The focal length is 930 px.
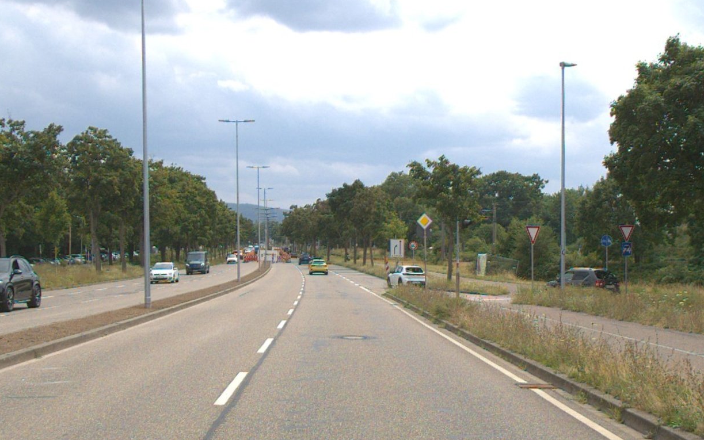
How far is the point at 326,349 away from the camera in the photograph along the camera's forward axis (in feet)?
54.3

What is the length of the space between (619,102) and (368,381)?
30.3 m

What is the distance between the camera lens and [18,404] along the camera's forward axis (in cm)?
991

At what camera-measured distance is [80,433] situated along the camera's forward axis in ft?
27.1

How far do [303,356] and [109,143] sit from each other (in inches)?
2693

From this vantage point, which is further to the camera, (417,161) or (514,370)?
(417,161)

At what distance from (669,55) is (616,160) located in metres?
5.23

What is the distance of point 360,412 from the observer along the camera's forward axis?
31.3 feet

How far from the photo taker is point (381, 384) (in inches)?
461

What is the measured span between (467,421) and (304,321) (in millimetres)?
15299

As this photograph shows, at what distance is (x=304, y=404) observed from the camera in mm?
10114

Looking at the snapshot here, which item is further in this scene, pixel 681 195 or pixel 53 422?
pixel 681 195

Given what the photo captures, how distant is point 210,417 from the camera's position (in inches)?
364

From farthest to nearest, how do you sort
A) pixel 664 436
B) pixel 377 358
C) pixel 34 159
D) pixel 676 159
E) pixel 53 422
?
pixel 34 159, pixel 676 159, pixel 377 358, pixel 53 422, pixel 664 436

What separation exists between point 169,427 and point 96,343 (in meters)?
9.17

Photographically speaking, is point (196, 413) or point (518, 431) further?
point (196, 413)

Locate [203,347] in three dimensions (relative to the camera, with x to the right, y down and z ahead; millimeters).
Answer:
(-2663, 2187, 16617)

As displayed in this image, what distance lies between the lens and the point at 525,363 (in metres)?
14.1

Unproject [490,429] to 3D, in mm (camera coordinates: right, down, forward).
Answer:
(1301, 1879, 8644)

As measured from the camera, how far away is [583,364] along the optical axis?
11.7m

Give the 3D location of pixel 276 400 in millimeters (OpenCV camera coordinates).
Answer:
(-848, 1930, 10332)

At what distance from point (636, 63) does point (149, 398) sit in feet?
121

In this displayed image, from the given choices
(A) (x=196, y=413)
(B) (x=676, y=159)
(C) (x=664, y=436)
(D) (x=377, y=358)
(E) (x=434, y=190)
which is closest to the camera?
(C) (x=664, y=436)
